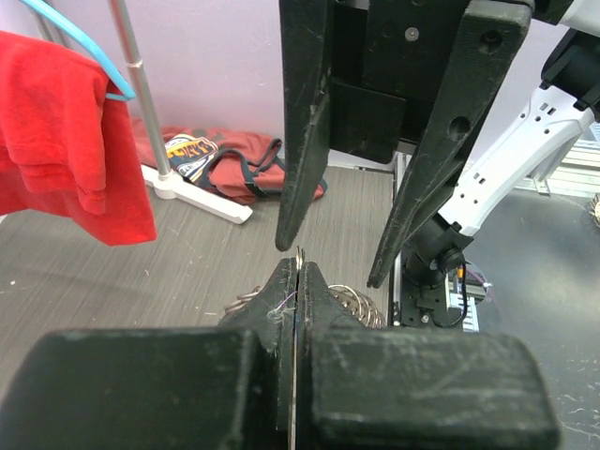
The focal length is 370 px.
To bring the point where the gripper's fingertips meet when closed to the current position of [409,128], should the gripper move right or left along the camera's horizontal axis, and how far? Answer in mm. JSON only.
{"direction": "right", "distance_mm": 57}

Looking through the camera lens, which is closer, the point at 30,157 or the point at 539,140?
the point at 30,157

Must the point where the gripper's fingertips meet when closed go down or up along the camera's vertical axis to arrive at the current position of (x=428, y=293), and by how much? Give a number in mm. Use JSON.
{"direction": "down", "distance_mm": 89}

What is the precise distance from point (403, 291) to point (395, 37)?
18.87 inches

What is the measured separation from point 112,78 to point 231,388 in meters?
0.328

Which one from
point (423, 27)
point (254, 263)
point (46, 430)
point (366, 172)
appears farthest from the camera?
point (366, 172)

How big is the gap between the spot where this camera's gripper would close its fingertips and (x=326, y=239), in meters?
0.504

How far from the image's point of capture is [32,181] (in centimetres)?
35.1

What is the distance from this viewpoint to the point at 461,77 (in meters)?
0.135

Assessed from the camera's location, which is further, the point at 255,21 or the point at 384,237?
the point at 255,21

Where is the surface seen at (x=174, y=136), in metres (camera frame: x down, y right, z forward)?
(-0.191, -0.267, 0.778)

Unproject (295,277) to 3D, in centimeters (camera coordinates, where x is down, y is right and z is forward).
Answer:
(1.7, -0.1, 12.2)

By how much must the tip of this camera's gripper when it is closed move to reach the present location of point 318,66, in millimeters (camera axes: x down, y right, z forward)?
(-84, 10, 4)

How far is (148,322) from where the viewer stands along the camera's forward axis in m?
0.545

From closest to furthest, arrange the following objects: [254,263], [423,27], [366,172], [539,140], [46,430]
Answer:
[46,430]
[423,27]
[539,140]
[254,263]
[366,172]

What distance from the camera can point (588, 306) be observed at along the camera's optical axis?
22.67 inches

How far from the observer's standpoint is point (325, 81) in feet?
0.530

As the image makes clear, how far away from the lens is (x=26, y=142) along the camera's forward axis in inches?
12.78

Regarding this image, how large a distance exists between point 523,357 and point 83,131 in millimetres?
363

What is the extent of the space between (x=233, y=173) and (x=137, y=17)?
1.152ft

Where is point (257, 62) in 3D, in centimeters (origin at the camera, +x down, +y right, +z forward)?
(-31.7, -8.3, 70.7)

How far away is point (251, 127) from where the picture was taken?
2.711 ft

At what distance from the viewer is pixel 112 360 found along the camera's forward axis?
0.033 metres

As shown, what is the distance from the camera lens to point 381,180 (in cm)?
75.5

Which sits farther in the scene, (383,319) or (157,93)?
(157,93)

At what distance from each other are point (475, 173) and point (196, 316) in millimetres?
439

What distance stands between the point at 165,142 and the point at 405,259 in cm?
53.4
